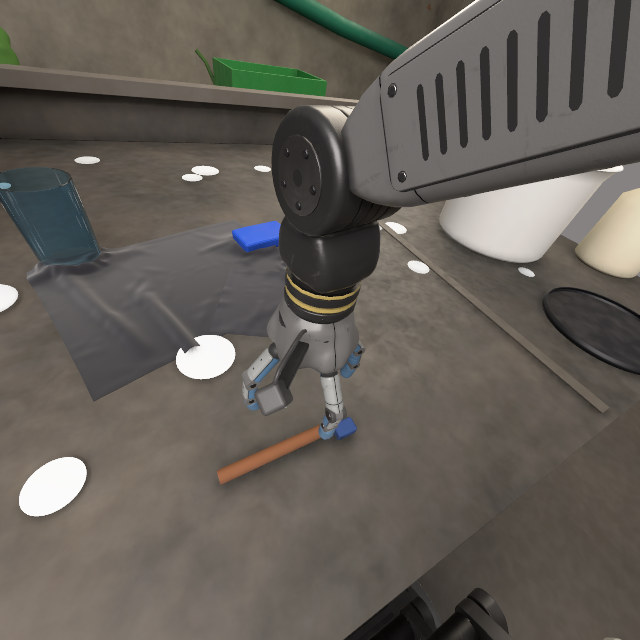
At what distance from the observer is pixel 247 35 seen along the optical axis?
2.129 meters

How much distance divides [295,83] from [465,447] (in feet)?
7.226

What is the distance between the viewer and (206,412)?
466 mm

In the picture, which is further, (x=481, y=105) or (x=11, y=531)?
(x=11, y=531)

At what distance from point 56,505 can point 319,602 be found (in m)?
0.331

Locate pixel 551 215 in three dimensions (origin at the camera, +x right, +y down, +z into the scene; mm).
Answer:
(668, -301, 846)

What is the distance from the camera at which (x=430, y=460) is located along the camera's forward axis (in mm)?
465

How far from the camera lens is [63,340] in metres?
0.519

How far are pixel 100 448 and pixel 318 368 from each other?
1.218ft

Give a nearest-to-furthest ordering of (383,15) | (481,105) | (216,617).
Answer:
(481,105)
(216,617)
(383,15)

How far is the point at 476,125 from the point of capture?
0.296 ft

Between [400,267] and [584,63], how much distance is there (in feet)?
2.674

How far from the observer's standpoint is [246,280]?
0.711 metres

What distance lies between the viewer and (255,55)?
2225mm

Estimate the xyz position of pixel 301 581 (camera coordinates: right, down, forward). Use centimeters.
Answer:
(-2.1, 30.4, 34.1)

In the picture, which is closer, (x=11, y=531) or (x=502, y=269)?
(x=11, y=531)

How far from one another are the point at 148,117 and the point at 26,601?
5.030 feet

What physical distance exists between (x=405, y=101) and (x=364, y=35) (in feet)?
10.321

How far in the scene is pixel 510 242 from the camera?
915mm

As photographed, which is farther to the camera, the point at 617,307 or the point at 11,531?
the point at 617,307

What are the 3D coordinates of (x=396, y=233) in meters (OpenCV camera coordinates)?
(0.259, -0.293, 0.995)

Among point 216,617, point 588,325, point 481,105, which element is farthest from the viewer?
point 588,325

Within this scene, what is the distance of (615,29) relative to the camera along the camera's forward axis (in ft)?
0.209
